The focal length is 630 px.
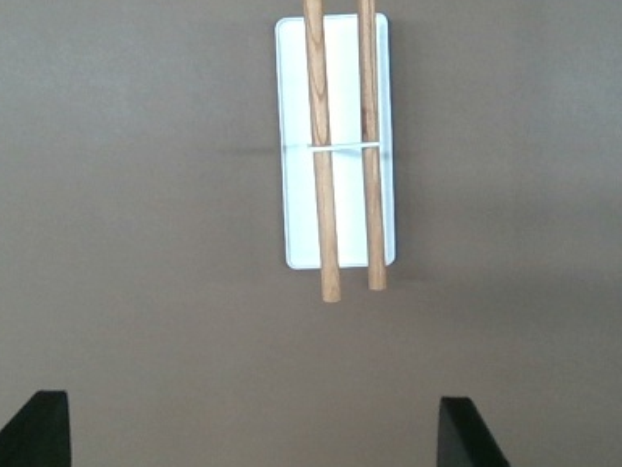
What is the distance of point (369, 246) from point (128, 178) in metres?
0.252

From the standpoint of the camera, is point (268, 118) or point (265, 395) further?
point (265, 395)

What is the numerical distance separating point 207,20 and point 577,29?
35.1cm

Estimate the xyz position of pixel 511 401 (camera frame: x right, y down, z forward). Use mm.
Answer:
(200, 168, 642)

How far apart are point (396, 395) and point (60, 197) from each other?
39.0 cm

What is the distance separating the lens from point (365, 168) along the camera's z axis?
1.675 feet

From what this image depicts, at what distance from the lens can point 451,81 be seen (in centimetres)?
59.4

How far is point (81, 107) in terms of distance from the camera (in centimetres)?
59.9

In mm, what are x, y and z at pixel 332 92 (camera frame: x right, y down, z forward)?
(19, -128, 563)

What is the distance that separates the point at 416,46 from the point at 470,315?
26.9 centimetres

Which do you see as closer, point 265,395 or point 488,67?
point 488,67

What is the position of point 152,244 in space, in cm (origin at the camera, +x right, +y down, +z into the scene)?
(-15.8, 1.1, 62.0)

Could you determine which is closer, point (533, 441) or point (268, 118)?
point (268, 118)

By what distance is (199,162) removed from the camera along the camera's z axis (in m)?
0.608

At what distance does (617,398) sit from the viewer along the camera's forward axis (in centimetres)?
64.1

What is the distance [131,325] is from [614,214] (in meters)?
0.489

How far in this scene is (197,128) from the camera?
0.602 meters

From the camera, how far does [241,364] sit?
0.639 m

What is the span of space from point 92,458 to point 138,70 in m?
0.400

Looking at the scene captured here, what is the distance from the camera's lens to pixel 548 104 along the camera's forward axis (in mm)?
597

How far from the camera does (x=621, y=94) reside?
594mm
